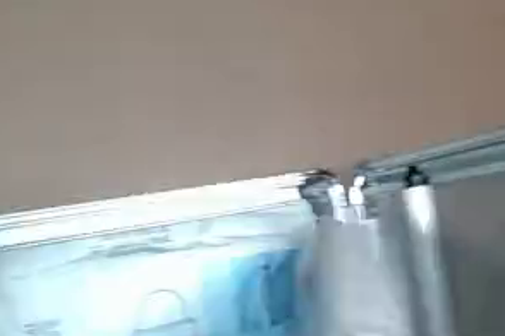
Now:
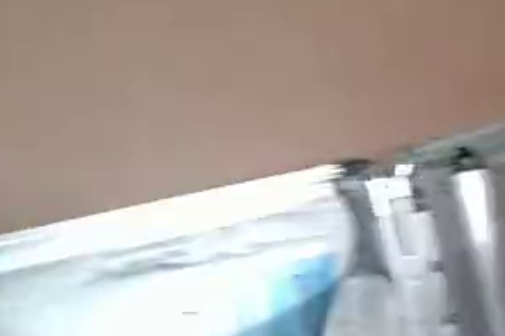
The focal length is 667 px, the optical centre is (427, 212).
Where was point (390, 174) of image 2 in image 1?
[349, 184]
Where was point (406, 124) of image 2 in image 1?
[378, 141]
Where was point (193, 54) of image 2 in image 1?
[190, 67]
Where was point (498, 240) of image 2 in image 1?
[437, 247]
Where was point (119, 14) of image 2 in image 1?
[127, 28]
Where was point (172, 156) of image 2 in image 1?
[165, 156]
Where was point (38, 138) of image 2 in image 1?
[48, 132]
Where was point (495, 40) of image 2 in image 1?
[466, 70]
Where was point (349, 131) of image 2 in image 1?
[326, 144]
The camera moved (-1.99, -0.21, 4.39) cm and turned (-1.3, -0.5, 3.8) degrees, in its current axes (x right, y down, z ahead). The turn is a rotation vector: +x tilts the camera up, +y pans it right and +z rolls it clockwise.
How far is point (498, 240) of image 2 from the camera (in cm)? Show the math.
Same point in image 1: (437, 247)
Lens distortion: small
Without the rotation = (437, 247) rotated by (1.3, 0.5, -3.8) degrees = (445, 231)
Parallax in x = 445 − 498 = -53 px
Pixels from centre = 445 − 427 = 18 px
Depth = (focal length × move right − pixels from centre × move ahead) ÷ parallax = (667 × (-1.99) − 18 × 4.39) ÷ (-53) = (-1327.33 − 79.02) ÷ (-53) = -1406.35 ÷ (-53) = 26.5 cm
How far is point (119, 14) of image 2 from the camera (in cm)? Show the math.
Same point in image 1: (127, 28)
Lens distortion: small
Without the rotation = (127, 28) rotated by (1.3, 0.5, -3.8) degrees = (120, 33)
Parallax in y = 33 − 14 = 19 px
Pixels from centre = 33 − 212 = -179 px
Depth = (focal length × move down − pixels from centre × move ahead) ÷ parallax = (667 × (-0.21) − (-179) × 4.39) ÷ 19 = (-140.07 − (-785.81)) ÷ 19 = 645.74 ÷ 19 = 34.0 cm
